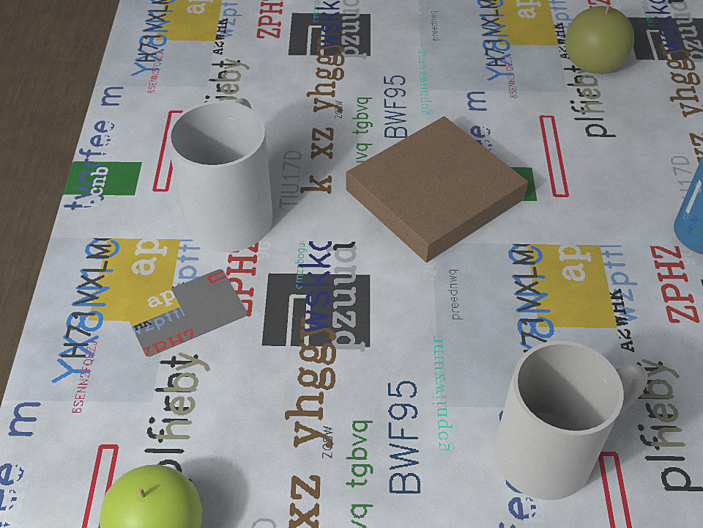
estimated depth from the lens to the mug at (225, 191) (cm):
70.7
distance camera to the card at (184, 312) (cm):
72.3
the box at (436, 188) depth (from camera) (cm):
77.9
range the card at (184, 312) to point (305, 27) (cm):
38.3
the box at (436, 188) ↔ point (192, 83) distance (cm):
28.4
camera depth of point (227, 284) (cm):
74.1
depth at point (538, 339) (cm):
70.9
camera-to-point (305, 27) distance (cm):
95.9
